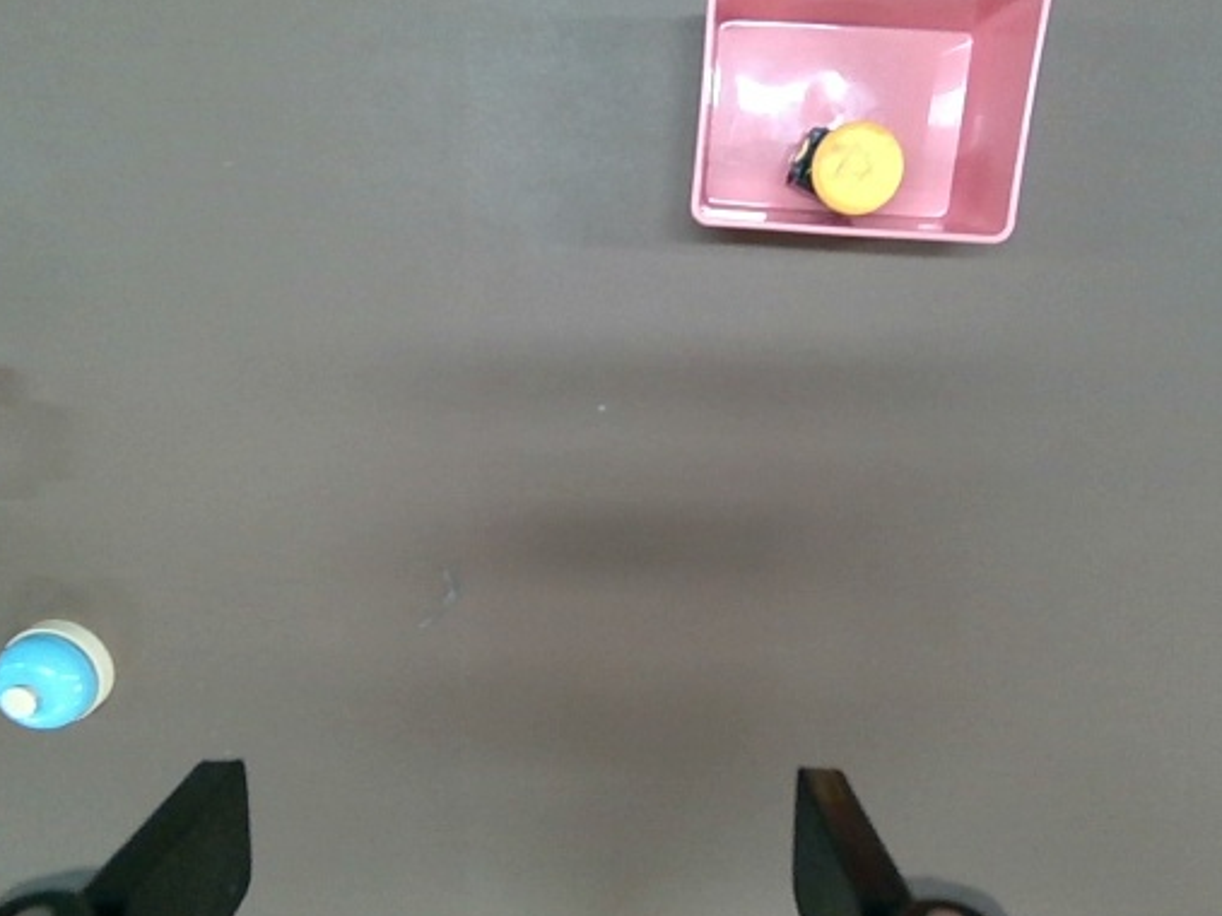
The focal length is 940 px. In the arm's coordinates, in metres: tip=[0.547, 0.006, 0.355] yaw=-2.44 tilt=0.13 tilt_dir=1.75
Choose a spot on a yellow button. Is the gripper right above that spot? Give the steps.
Yellow button: pixel (856, 169)
Spot straight below the gripper: (605, 412)
Error right in the image ≈ 0.113 m
Error up in the image ≈ 0.122 m
Image right, in the arm's axes = (cos(yaw), sin(yaw)) = (cos(-2.44), sin(-2.44)) = (-0.764, -0.645)
Image up, in the arm's axes = (-sin(yaw), cos(yaw)) = (0.645, -0.764)
Move = error right × image right + error up × image up = 0.113 × (-0.764, -0.645) + 0.122 × (0.645, -0.764) = (-0.008, -0.166) m
Goal = tip + move = (0.547, 0.006) + (-0.008, -0.166) = (0.539, -0.160) m
Length of the move = √((-0.008)² + (-0.166)²) = 0.166 m
Lined up (within 0.02 m)? 0.166 ≥ 0.02, so no
